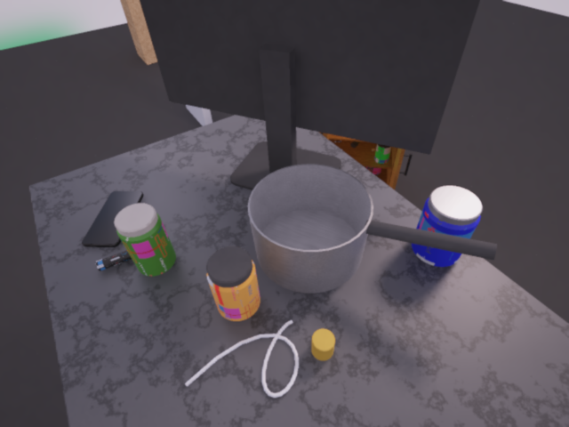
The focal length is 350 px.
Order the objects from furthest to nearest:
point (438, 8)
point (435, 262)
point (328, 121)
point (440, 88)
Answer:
point (328, 121), point (435, 262), point (440, 88), point (438, 8)

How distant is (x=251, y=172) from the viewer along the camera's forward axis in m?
0.783

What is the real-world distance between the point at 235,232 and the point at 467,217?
1.313 feet

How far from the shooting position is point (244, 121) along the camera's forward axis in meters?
0.953

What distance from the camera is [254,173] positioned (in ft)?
2.555

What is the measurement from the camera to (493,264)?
1.602 metres

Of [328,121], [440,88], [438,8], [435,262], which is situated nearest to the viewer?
[438,8]

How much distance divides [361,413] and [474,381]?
16.2 centimetres

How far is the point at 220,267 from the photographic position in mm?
483

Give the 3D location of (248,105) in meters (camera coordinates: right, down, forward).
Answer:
(-0.073, -0.219, 0.704)

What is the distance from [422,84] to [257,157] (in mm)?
402

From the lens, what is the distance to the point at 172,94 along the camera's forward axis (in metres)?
0.768

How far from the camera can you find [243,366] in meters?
0.495

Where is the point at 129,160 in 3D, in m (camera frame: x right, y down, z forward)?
(-0.379, -0.129, 0.848)

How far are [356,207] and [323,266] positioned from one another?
15.6cm

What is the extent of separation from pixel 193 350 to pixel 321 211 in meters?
0.348

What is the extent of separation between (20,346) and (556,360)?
5.773 ft

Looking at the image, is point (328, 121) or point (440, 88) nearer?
point (440, 88)

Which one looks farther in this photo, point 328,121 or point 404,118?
point 328,121

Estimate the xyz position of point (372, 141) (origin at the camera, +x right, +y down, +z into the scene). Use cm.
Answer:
(16.4, -13.3, 64.5)

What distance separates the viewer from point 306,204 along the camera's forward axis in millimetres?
693

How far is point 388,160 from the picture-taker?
1898 mm
